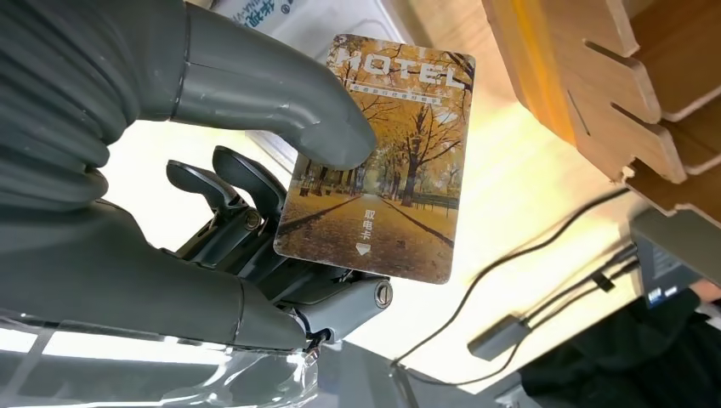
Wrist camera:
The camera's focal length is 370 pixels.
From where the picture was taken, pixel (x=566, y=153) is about 32.8 cm away.
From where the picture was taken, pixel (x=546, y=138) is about 31.5 cm away.
